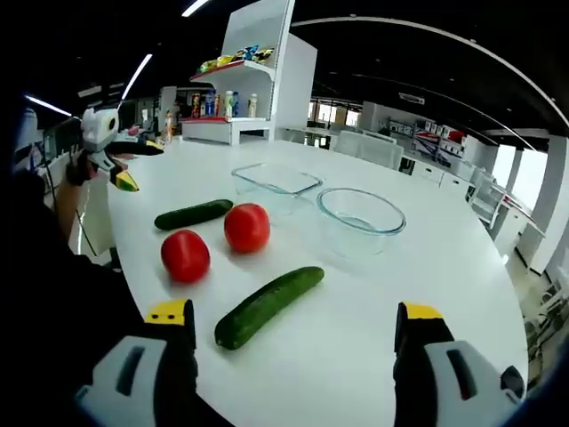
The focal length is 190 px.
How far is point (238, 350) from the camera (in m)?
0.147
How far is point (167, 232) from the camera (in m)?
0.290
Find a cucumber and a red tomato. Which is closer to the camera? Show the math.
Cucumber: at (258, 309), depth ≈ 16.8 cm
Red tomato: at (247, 227), depth ≈ 25.4 cm
Compare the depths: 16.8 < 25.4
Closer: cucumber
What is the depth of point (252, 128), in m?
1.097
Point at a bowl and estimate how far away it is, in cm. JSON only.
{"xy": [356, 236], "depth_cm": 27.1}
